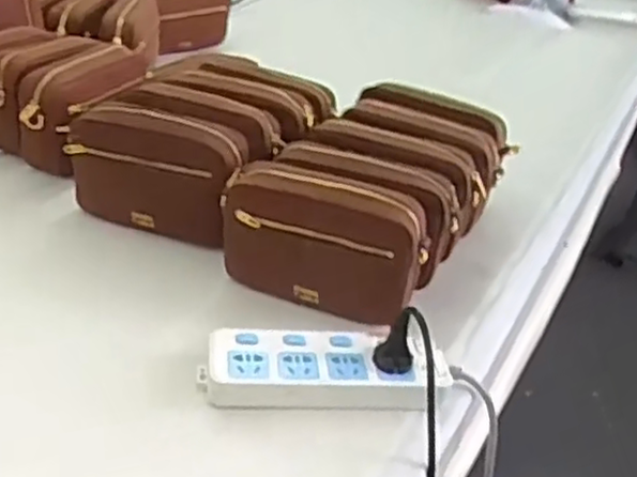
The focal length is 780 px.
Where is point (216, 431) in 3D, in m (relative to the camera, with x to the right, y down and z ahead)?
(-0.079, 0.150, 0.605)

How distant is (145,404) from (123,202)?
27.5cm

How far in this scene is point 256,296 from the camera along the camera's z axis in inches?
29.63

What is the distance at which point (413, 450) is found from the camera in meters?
0.599

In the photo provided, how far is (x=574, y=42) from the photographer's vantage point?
4.983 ft

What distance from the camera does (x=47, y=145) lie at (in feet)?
2.919

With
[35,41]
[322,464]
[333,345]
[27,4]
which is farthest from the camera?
[27,4]

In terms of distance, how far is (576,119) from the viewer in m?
1.267

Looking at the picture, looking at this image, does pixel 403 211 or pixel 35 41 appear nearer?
pixel 403 211

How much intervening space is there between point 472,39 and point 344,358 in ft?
3.804

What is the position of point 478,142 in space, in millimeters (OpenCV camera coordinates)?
(171, -103, 835)

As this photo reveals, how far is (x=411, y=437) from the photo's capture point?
0.606 metres

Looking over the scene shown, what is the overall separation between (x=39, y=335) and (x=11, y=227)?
8.43 inches

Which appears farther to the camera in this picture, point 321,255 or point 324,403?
point 321,255

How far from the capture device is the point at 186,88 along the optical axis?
0.887 metres

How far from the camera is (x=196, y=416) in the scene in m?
0.615

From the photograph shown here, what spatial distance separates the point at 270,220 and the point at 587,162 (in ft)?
1.910

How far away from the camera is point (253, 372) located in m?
0.627

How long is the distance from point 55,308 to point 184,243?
0.534ft

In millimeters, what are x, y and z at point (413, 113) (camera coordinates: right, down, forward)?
(109, -142, 889)

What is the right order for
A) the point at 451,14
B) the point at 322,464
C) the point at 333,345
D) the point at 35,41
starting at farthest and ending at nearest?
the point at 451,14
the point at 35,41
the point at 333,345
the point at 322,464

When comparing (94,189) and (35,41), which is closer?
(94,189)

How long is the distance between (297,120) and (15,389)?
0.416m
